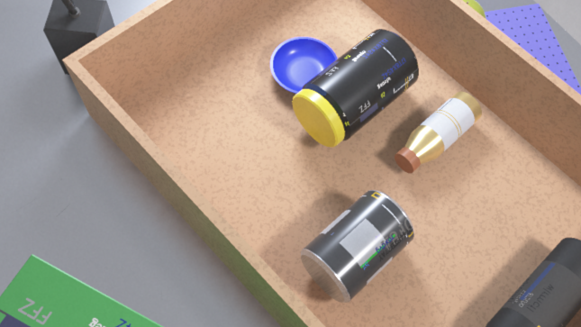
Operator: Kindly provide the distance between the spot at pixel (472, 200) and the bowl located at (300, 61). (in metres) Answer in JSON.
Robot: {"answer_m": 0.284}
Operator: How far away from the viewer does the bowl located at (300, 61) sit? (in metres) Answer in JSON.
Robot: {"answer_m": 0.829}
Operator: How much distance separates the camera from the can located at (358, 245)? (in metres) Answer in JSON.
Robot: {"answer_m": 0.652}
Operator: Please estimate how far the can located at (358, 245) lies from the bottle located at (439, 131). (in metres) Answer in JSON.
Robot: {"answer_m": 0.190}
